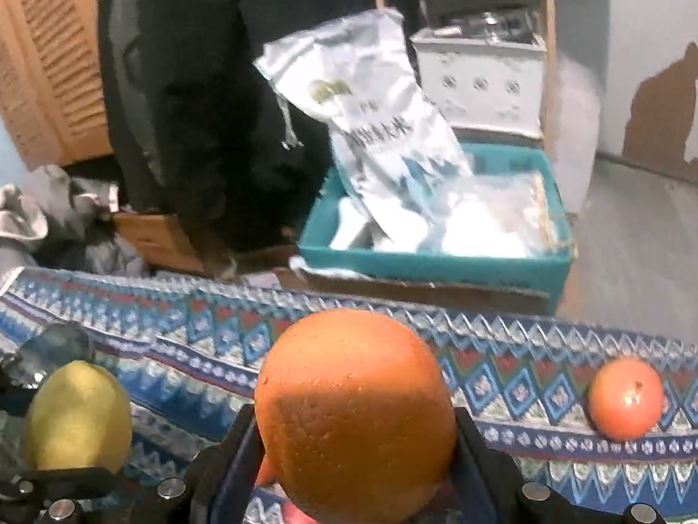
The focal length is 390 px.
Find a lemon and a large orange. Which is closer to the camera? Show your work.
Lemon: at (79, 414), depth ~ 14.7 cm
Large orange: at (355, 420), depth ~ 8.5 cm
Compare the depths: 8.5 < 14.7
Answer: large orange
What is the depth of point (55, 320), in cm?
48.7
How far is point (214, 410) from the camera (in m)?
0.343
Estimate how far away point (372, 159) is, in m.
0.484
